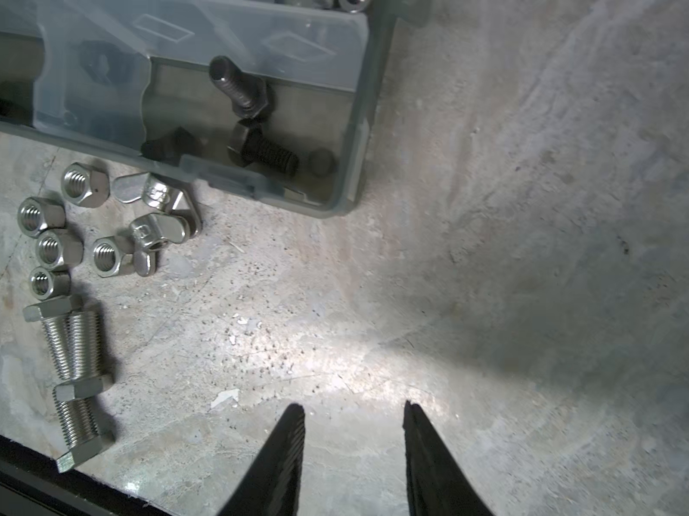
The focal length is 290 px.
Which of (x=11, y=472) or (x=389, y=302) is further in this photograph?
(x=11, y=472)

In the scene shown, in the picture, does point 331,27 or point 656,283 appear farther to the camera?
point 656,283

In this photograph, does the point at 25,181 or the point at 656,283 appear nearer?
the point at 656,283

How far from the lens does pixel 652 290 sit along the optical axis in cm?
13.4

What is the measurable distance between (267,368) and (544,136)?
191 millimetres

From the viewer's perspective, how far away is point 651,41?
13.0cm

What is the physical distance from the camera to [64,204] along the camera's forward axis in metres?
0.206

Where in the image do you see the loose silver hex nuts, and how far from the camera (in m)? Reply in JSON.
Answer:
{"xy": [58, 247], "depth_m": 0.203}

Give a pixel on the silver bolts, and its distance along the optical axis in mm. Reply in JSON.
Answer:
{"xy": [71, 344], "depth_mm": 189}

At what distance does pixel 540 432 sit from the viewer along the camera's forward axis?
14.7 centimetres

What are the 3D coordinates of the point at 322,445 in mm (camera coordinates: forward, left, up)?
(172, 12, -103)

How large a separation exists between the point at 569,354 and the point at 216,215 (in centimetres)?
20.6

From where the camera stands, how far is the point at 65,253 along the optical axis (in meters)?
0.193

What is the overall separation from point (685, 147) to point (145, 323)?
30.7 centimetres

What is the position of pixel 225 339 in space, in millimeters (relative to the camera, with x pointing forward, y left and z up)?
(183, 74, -47)

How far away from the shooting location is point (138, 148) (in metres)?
0.181

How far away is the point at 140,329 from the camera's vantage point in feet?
0.642

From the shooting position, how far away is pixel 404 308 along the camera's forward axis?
0.521ft

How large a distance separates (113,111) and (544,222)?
236mm
